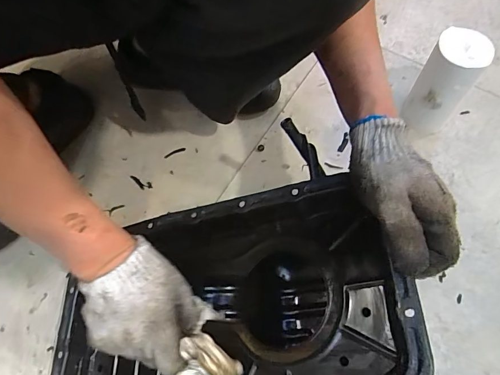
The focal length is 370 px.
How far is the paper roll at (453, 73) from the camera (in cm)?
54.1
